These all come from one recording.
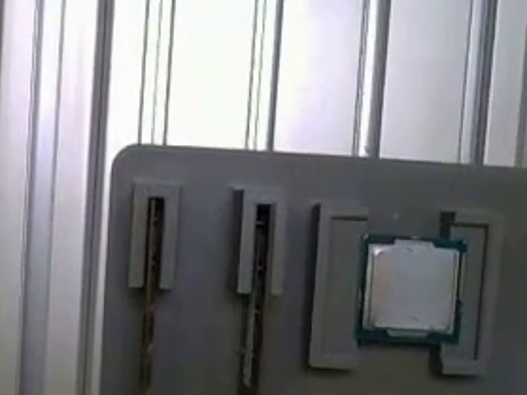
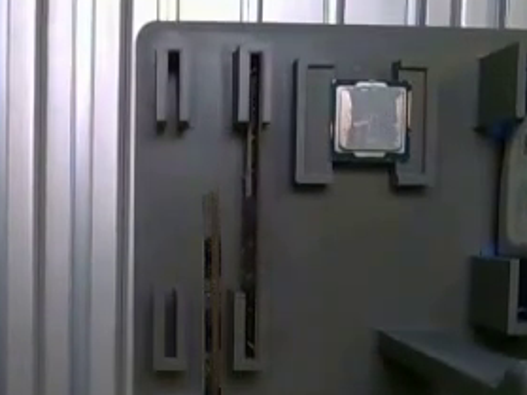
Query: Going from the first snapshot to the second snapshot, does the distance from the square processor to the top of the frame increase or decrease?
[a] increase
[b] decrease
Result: b
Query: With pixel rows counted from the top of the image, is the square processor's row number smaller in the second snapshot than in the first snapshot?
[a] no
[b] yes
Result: b
